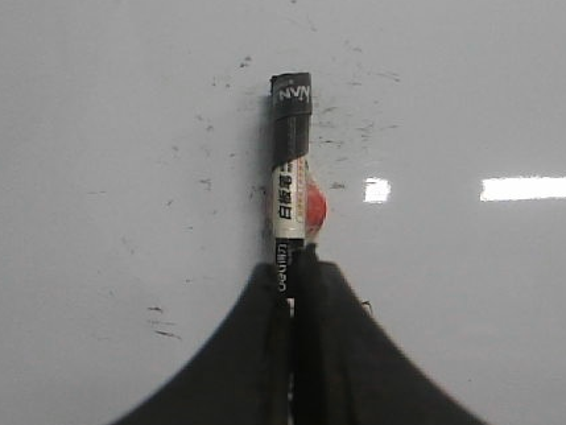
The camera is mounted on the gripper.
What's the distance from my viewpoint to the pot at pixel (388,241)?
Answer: pot not visible
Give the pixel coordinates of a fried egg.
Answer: no fried egg in view
